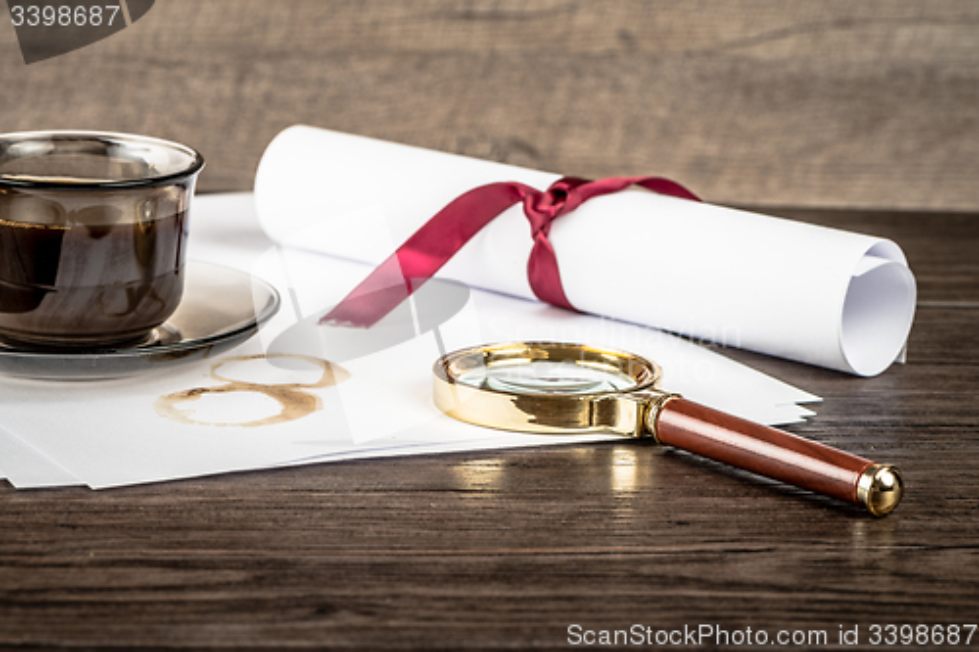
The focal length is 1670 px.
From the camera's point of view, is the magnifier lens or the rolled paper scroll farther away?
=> rolled paper scroll
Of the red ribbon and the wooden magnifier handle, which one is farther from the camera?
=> red ribbon
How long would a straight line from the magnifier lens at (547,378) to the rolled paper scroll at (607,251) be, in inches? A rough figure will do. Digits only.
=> 5
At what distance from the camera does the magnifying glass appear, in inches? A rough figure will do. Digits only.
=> 20
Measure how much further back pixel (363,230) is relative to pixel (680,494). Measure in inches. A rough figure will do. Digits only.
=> 10
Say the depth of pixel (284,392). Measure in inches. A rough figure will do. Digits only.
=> 22
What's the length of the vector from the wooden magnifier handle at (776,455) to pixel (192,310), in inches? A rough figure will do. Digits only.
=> 9
